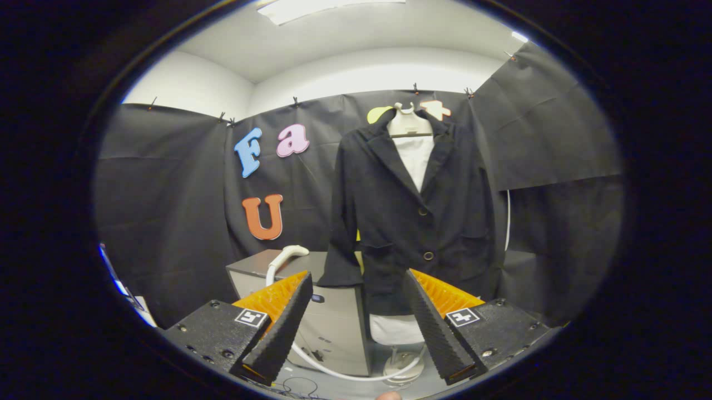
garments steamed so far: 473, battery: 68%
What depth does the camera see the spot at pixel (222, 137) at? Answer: 872 millimetres
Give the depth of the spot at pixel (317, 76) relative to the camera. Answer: 977 millimetres
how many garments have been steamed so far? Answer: 473 garments have been steamed so far.
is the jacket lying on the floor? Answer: No, it's hanging upright.
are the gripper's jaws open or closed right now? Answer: The jaws are open, with a clear gap between them.
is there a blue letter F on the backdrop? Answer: Yes, a blue F is on the dark backdrop at the upper left.
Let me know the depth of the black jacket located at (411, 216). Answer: 399 millimetres
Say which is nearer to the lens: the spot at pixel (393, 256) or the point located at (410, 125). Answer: The spot at pixel (393, 256)
